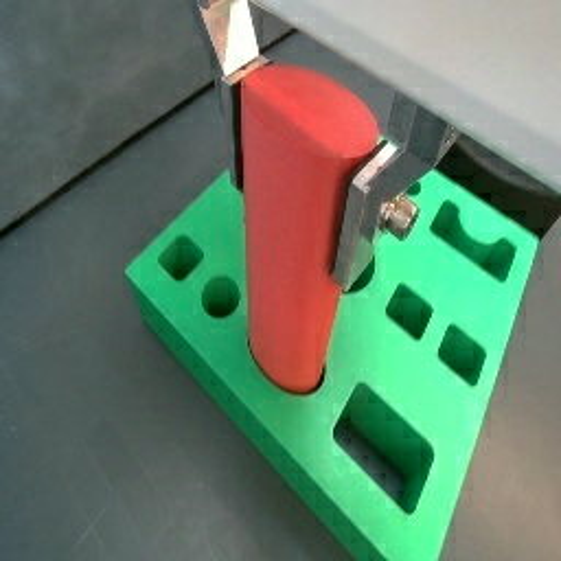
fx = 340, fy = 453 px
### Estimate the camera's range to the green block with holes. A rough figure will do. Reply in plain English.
Close to 24 cm.

